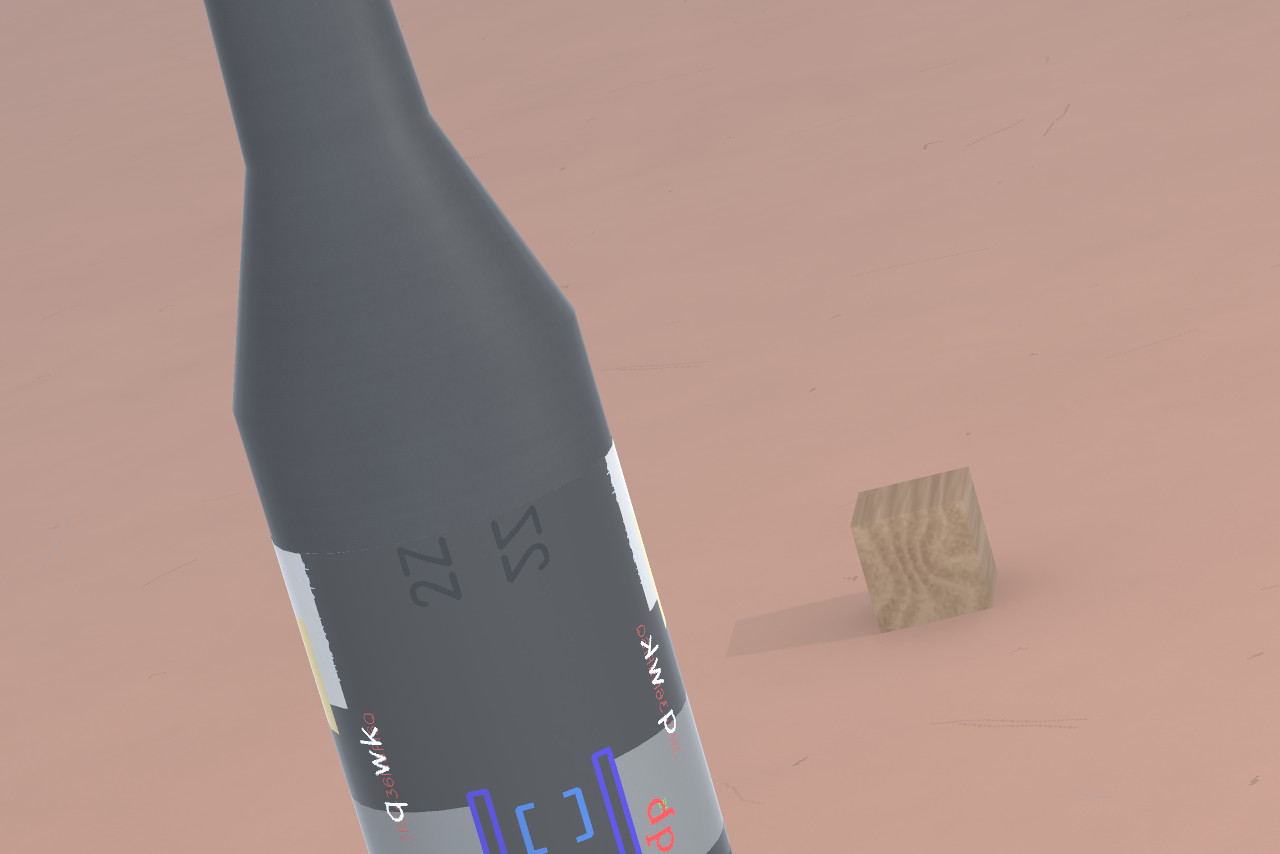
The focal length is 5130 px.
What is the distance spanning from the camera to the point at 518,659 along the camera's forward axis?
846 millimetres

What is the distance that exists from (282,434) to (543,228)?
77.8 cm

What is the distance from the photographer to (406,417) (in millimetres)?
835

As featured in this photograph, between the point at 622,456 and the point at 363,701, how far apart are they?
1.536ft

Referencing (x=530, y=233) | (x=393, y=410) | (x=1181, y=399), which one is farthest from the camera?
(x=530, y=233)

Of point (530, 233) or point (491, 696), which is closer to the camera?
point (491, 696)

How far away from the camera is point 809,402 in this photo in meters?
1.32

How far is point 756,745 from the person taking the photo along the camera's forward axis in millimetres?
1064

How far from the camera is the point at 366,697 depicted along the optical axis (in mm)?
854

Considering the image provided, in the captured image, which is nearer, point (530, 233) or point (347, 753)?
point (347, 753)

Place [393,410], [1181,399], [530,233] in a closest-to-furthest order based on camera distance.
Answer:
[393,410], [1181,399], [530,233]

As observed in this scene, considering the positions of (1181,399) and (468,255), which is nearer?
(468,255)

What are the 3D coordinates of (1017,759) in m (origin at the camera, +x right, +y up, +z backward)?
(0.074, -0.065, -1.010)

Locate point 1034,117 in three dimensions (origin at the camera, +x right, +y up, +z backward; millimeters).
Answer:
(121, 95, -1575)

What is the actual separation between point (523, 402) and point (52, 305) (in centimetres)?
89.6

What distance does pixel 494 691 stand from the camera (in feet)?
2.78

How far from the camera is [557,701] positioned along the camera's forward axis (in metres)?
0.85

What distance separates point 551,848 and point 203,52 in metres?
1.33

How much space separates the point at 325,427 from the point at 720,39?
3.357 feet

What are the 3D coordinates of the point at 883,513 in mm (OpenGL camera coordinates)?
(53, -19, -1110)

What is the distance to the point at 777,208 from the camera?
1552 mm

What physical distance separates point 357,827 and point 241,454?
365mm

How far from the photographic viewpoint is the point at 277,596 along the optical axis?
1282mm
